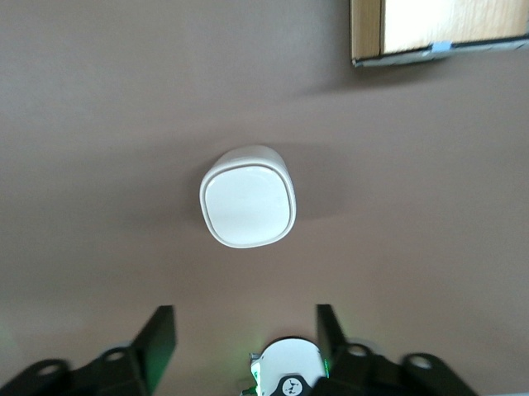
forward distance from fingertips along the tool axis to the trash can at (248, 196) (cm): 29.8
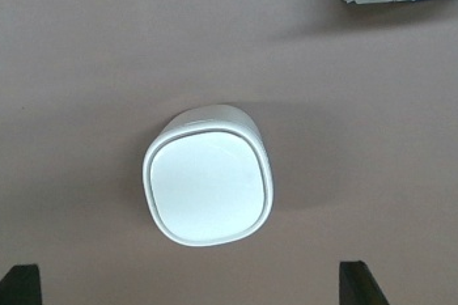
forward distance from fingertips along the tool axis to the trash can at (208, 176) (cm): 36.4
